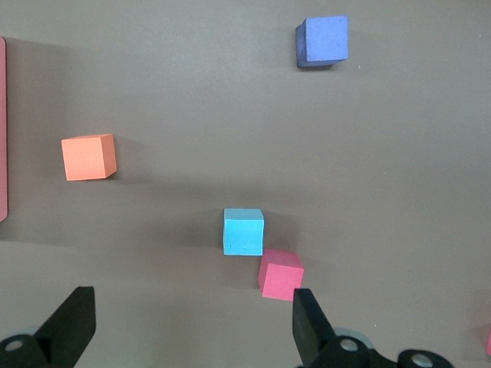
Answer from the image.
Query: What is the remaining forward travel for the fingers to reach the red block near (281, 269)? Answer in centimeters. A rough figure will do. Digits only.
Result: 35
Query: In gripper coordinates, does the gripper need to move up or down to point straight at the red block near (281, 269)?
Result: down
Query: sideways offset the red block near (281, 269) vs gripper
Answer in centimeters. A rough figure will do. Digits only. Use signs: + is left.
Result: -11
